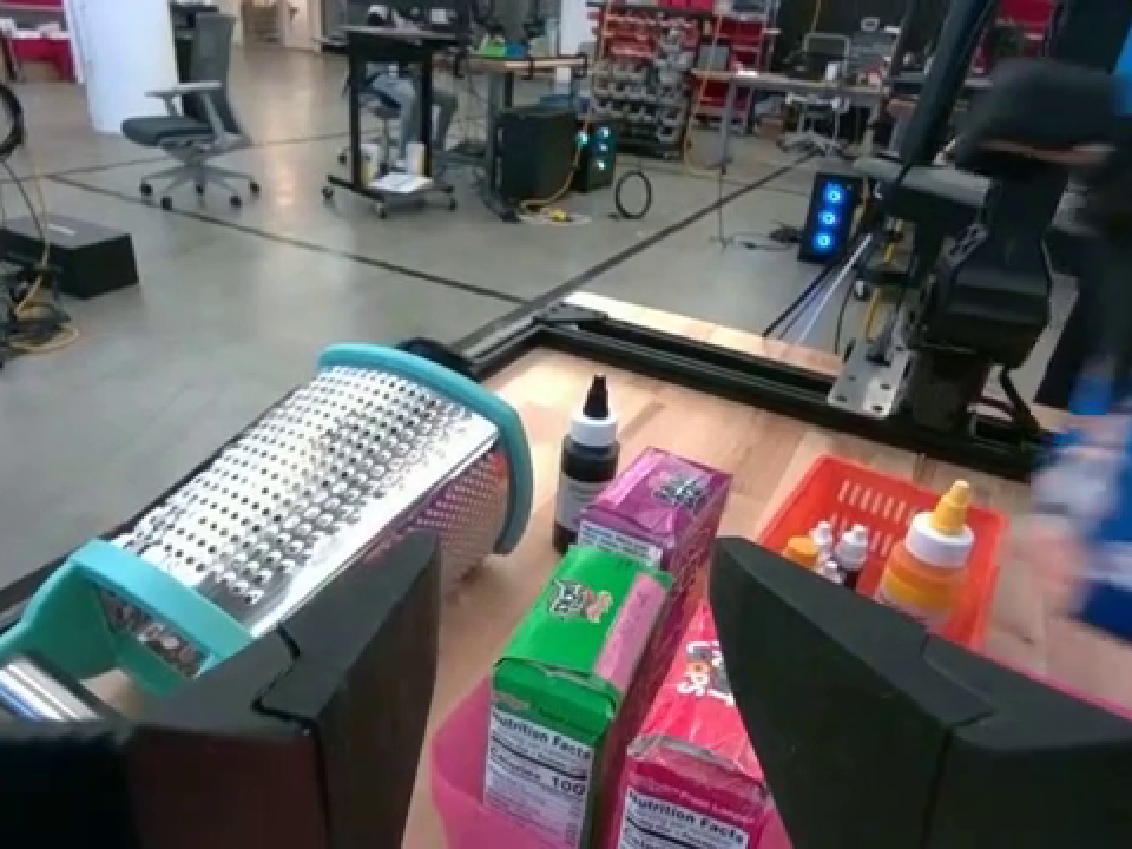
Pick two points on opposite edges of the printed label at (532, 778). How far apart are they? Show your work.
Real span ≈ 3.4 cm
Edge pixels: (487, 760), (585, 799)
Apparent span = √((585 − 487)² + (799 − 760)²) = 105 px
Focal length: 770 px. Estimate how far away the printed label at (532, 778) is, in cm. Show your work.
Depth = focal length × real span / apparent span = 770 × 3.4 / 105 = 24.9 cm
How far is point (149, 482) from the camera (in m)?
2.022
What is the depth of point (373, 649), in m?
0.072
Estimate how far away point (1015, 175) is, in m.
0.301
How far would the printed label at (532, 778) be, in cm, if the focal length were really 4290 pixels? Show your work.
Depth = focal length × real span / apparent span = 4290 × 3.4 / 105 = 138.9 cm
